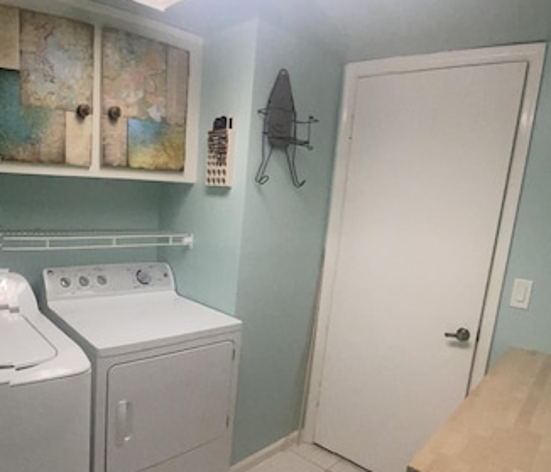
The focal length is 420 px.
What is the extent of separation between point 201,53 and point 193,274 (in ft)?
3.92

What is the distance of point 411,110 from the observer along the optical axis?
246 centimetres

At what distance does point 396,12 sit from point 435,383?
70.0 inches

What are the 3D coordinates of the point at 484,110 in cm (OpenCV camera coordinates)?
(95, -57, 231)

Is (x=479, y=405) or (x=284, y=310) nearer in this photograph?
(x=479, y=405)

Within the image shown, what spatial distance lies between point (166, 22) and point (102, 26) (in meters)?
0.33

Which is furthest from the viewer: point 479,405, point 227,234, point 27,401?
point 227,234

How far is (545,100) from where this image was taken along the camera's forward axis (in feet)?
7.28

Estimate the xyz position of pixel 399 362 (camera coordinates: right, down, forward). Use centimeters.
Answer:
(66, 73, 244)

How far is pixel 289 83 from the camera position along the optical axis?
2298 mm

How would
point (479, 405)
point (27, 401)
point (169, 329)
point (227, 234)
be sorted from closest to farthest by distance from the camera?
1. point (27, 401)
2. point (479, 405)
3. point (169, 329)
4. point (227, 234)

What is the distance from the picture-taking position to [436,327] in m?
2.36

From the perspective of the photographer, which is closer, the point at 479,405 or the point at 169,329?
the point at 479,405

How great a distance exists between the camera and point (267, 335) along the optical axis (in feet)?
7.84

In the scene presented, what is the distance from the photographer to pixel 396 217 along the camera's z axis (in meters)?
2.49

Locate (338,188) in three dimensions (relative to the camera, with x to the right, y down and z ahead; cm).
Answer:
(33, -25, 264)

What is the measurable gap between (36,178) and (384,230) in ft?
6.27

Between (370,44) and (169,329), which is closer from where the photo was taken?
(169,329)

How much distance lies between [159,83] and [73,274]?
1.08 meters

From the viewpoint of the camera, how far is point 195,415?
1.86m

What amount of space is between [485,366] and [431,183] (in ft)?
3.14

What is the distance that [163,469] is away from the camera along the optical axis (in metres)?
1.75

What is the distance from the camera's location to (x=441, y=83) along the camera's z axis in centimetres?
240
